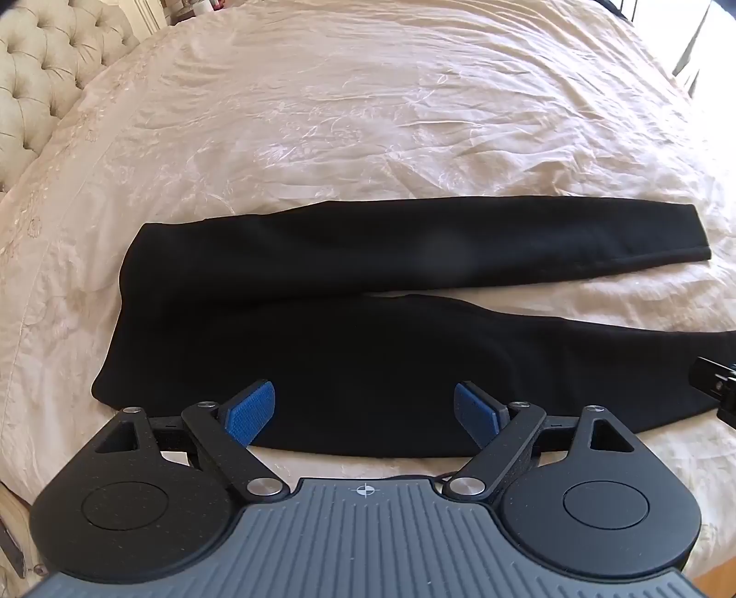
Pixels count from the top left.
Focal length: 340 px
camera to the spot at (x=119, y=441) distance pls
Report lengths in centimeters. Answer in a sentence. In this image, the depth of the spot at (x=119, y=441) is roughly 7.1 cm.
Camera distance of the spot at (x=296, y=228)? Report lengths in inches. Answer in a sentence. From the lens, the spot at (x=296, y=228) is about 15.1 in away.
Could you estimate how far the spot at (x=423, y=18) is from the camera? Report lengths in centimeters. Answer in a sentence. The spot at (x=423, y=18) appears at a camera distance of 66.8 cm.
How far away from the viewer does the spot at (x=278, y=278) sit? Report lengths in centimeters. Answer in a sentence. In this image, the depth of the spot at (x=278, y=278) is roughly 36.2 cm.
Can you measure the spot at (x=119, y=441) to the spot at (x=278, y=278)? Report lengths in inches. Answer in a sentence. The segment joining the spot at (x=119, y=441) and the spot at (x=278, y=278) has a length of 11.8 in.
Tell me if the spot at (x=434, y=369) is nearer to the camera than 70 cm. Yep
